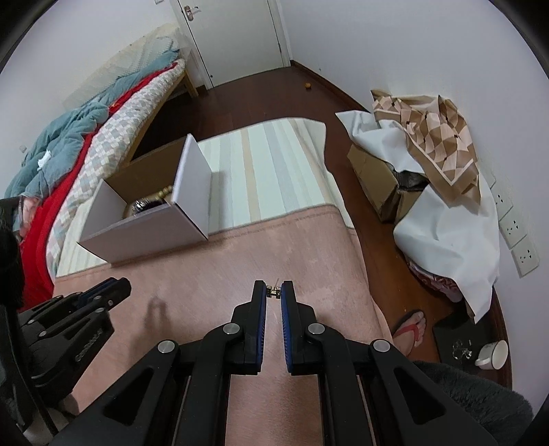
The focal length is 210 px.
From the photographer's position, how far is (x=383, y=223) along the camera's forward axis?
0.672 meters

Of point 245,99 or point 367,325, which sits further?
point 245,99

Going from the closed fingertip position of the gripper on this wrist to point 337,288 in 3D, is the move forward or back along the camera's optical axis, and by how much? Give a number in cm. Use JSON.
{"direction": "forward", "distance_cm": 4.9}

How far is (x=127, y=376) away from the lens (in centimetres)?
4.1

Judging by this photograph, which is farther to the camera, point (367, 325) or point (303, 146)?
point (303, 146)

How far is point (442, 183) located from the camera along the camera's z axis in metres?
0.419

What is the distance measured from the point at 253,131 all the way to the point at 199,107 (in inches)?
65.04

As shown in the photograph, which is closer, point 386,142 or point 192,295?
point 192,295

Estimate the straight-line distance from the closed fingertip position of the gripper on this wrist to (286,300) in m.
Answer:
0.038

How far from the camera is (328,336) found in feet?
0.218

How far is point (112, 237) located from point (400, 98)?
0.886m

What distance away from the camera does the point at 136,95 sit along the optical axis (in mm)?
819

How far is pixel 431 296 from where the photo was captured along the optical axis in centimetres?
50.5

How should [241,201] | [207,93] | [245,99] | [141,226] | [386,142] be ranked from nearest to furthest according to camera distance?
[141,226], [241,201], [386,142], [245,99], [207,93]

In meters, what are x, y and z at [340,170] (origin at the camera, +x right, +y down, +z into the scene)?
(0.286, -0.263, 0.838)

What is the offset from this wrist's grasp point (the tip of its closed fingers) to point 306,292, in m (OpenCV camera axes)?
(0.028, 0.016, 0.053)

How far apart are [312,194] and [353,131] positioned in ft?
1.810

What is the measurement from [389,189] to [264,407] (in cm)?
59.5

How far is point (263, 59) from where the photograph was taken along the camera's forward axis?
65.14 inches

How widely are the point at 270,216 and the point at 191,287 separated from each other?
0.115 m

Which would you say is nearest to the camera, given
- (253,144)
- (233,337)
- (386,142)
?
(233,337)

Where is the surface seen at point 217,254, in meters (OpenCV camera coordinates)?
(-0.060, 0.023, 0.221)

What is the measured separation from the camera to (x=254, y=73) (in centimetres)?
178.8

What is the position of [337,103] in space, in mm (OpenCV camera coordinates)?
(421, -843, 1151)

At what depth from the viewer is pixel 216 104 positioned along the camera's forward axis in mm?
1489

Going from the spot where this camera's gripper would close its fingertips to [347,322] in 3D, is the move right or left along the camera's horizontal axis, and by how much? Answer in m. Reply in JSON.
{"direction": "right", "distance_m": 0.062}

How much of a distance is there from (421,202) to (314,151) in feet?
1.312
